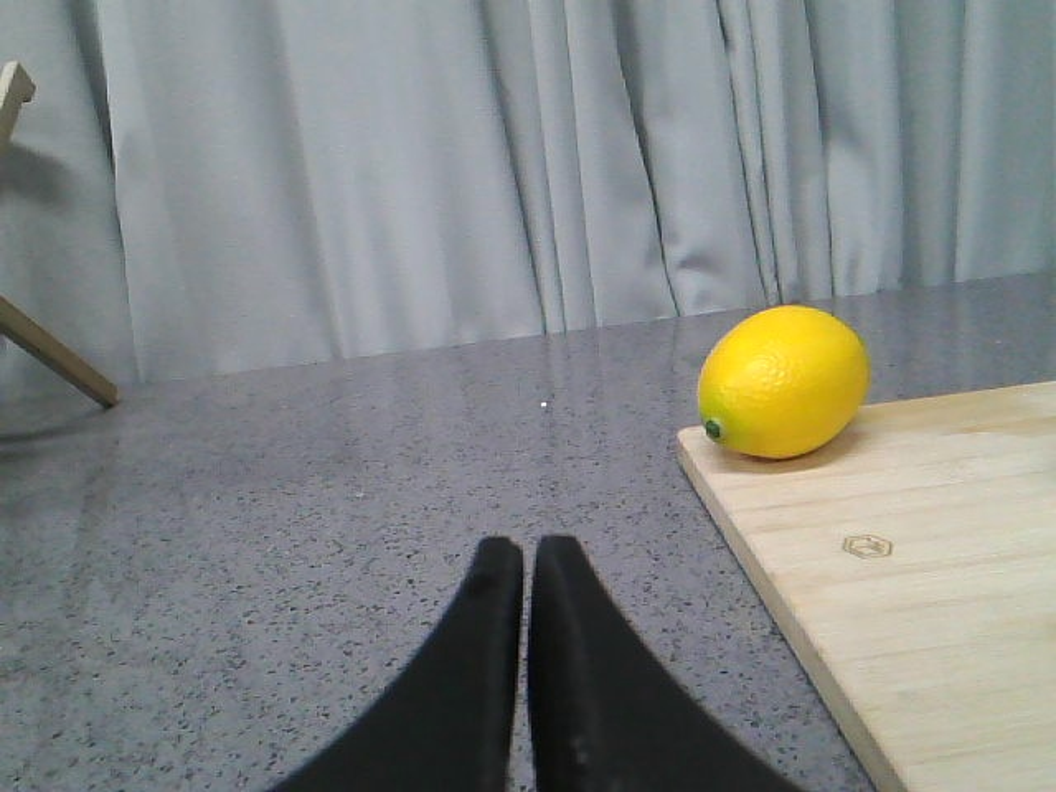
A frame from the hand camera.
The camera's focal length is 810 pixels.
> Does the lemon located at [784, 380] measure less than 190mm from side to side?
Yes
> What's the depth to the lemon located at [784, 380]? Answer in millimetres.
352
